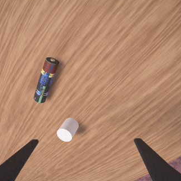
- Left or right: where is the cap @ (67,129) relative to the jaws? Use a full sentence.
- To line up with the cap @ (67,129), the gripper must shift left.
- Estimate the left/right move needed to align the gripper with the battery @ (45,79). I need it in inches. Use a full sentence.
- Seen from the wrist camera, the battery @ (45,79) is offset from the fingertips by 2.1 in left.
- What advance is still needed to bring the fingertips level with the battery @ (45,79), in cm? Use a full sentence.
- The approach depth from the fingertips to the battery @ (45,79) is about 7.0 cm.
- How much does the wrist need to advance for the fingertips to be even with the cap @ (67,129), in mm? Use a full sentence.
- Counting only the direction the gripper points, the cap @ (67,129) is ahead of the jaw tips by 70 mm.
